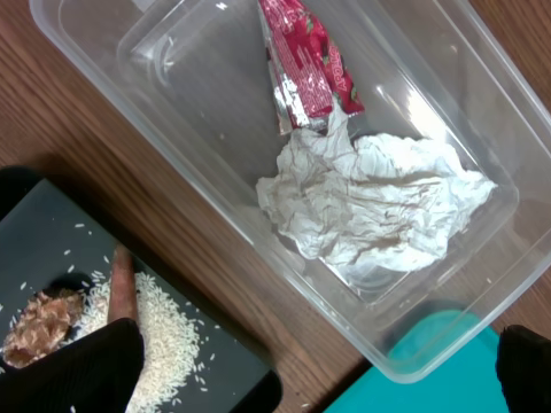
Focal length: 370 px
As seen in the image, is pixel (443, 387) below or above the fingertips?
below
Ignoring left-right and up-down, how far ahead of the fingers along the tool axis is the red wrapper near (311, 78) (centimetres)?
21 centimetres
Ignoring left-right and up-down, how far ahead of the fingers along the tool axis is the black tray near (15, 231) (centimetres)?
18 centimetres
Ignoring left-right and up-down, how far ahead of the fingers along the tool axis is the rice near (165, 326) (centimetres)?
17 centimetres
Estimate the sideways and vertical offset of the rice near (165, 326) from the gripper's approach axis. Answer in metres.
left by 0.13 metres, down by 0.16 metres
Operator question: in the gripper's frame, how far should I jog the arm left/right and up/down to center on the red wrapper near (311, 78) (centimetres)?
left by 1 centimetre, up by 4 centimetres
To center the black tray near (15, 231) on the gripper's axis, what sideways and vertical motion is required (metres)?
left by 0.24 metres, down by 0.07 metres
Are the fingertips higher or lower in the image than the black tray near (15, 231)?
lower
